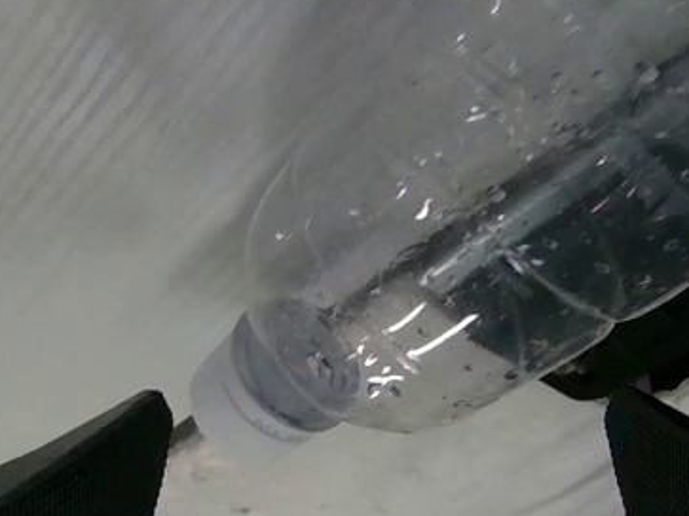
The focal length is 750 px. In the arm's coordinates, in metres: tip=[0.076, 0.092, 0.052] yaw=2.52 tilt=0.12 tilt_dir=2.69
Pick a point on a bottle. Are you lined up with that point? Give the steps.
Bottle: pixel (650, 48)
Spot straight below the gripper: (367, 228)
Error right in the image ≈ 0.061 m
Error up in the image ≈ 0.042 m
Image right, in the arm's axes = (cos(yaw), sin(yaw)) = (cos(2.52), sin(2.52)) = (-0.813, 0.582)
Image up, in the arm's axes = (-sin(yaw), cos(yaw)) = (-0.582, -0.813)
Move = error right × image right + error up × image up = 0.061 × (-0.813, 0.582) + 0.042 × (-0.582, -0.813) = (-0.074, 0.001) m
Goal = tip + move = (0.076, 0.092) + (-0.074, 0.001) = (0.002, 0.093) m
Length of the move = √((-0.074)² + 0.001²) = 0.074 m
Lined up (within 0.02 m)? 0.074 ≥ 0.02, so no
